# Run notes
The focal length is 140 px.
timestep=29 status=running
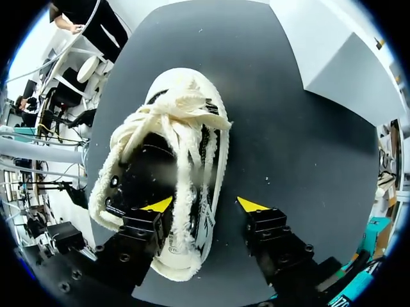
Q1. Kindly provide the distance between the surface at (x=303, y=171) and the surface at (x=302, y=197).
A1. 3.6 centimetres.

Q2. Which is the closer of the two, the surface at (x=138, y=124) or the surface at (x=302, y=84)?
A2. The surface at (x=138, y=124).

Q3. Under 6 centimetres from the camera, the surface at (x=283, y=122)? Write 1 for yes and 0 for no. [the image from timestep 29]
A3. 0

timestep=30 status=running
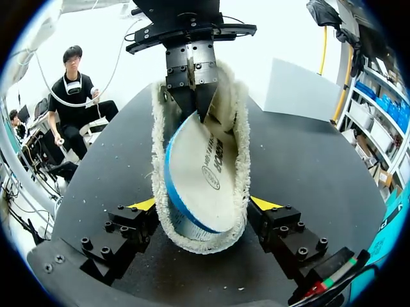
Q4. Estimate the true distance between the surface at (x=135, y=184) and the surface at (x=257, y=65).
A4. 40.0 centimetres.

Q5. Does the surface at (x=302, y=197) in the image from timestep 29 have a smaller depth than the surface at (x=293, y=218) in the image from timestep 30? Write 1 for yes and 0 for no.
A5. 0

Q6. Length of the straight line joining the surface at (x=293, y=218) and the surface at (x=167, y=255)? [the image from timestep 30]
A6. 10.5 centimetres.

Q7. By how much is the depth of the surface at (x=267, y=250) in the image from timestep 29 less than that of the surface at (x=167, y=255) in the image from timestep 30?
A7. 4.1 centimetres.

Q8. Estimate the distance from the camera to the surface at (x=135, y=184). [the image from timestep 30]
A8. 14.6 centimetres.

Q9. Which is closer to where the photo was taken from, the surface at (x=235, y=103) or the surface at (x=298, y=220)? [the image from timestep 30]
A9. The surface at (x=298, y=220).

